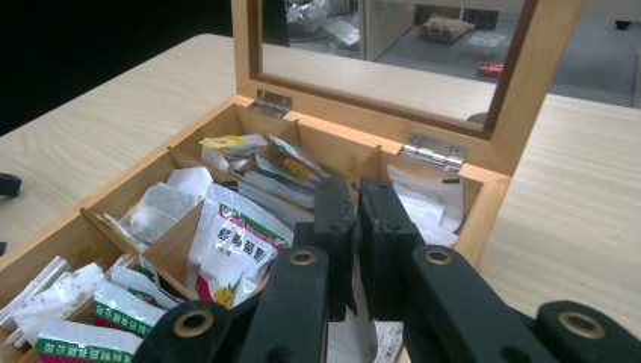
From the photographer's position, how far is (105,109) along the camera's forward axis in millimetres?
452

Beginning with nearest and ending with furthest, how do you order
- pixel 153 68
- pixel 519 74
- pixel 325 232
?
pixel 325 232 → pixel 519 74 → pixel 153 68

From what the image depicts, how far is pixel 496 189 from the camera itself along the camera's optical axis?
17.9 centimetres

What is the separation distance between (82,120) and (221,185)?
36.1 centimetres

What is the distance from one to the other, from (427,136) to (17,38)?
98.5cm

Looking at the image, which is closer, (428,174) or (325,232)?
(325,232)

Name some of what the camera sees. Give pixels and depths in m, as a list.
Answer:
- thin white packet [362, 313]: 0.089 m

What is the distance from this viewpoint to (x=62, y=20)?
0.81m

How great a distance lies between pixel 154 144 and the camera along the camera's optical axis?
14.94 inches

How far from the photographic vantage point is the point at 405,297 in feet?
0.25

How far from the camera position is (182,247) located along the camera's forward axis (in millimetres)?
196

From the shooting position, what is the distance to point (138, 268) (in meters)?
0.18

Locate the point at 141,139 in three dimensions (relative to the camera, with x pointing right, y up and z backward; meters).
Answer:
(-0.213, 0.049, -0.390)

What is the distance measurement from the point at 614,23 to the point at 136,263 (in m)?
2.44

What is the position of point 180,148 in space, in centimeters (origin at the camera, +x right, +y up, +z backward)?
(-10.6, 2.5, -24.9)

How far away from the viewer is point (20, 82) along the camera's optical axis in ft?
2.53

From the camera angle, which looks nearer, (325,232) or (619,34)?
(325,232)

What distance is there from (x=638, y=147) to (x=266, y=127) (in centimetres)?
32.6
